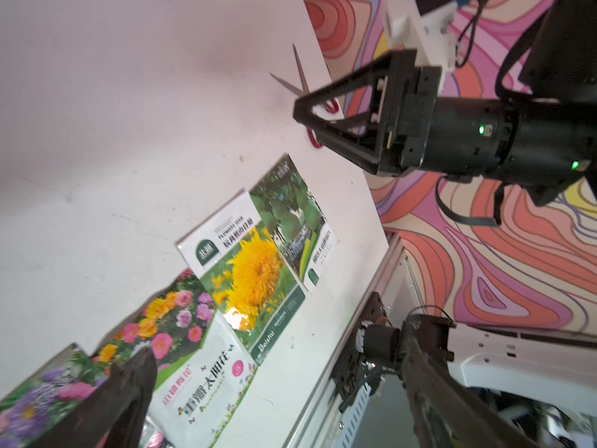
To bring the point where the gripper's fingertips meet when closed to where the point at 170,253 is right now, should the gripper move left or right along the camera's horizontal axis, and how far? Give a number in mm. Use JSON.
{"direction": "left", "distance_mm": 121}

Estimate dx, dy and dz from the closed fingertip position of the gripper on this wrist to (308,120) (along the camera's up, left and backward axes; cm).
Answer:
(12.8, -1.6, -10.8)

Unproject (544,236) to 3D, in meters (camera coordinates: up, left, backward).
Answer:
(-0.021, -0.470, -0.530)

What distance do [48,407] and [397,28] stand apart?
384mm

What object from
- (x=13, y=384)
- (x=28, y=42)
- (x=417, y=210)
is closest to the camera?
(x=13, y=384)

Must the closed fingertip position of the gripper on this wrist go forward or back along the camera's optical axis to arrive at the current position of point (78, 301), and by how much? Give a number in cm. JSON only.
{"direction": "forward", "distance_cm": 8.9}

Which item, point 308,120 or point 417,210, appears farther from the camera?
point 417,210

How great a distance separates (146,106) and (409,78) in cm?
24.0

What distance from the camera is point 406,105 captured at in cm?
18.3

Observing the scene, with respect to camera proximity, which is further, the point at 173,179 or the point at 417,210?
the point at 417,210

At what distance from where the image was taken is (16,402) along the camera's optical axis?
0.154 meters

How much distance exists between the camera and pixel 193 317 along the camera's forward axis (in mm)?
250

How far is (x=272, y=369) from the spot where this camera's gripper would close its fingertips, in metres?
0.259

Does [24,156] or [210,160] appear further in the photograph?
[210,160]

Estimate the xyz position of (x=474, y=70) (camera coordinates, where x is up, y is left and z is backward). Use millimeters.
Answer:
(255, -307, -471)

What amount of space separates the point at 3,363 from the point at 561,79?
0.405 metres

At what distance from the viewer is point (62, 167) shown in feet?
0.607

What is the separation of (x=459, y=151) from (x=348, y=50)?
46.8 centimetres

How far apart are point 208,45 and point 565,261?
0.722 meters

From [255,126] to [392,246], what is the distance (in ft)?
1.513

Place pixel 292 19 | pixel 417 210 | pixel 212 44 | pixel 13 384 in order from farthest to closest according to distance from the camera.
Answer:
pixel 417 210, pixel 292 19, pixel 212 44, pixel 13 384

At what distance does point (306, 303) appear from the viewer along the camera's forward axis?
38.4cm

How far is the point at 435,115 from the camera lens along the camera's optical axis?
20.1 cm

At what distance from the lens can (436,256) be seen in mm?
670

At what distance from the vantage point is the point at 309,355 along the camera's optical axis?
37.7cm

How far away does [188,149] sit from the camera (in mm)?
271

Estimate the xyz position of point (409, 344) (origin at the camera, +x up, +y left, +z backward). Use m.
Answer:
(-0.170, -0.164, -0.397)
